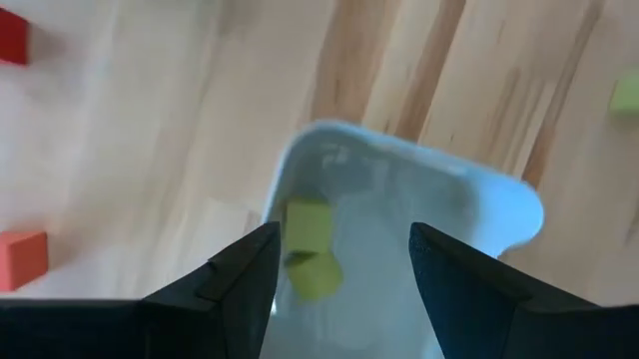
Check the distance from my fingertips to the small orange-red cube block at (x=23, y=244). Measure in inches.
approximately 8.9in
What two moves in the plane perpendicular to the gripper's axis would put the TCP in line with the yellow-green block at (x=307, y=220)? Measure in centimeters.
2.0cm to the left and 3.9cm down
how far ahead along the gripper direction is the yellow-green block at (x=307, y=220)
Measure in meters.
approximately 0.091m
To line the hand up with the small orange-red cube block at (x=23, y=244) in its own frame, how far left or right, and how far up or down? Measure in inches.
8.0in to the left and 2.1in down
